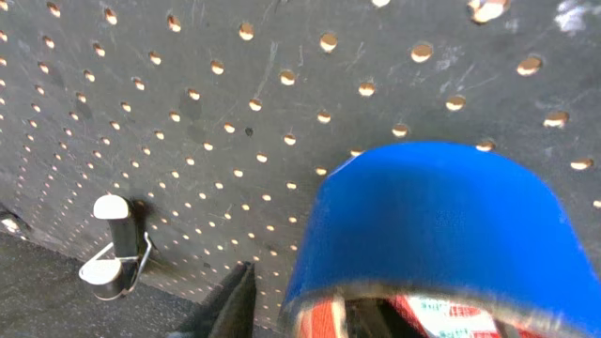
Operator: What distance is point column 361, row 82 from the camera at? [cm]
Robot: about 10.1 cm
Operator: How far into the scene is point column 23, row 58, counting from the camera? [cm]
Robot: about 14.5 cm
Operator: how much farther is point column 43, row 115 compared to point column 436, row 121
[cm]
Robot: about 6.9 cm
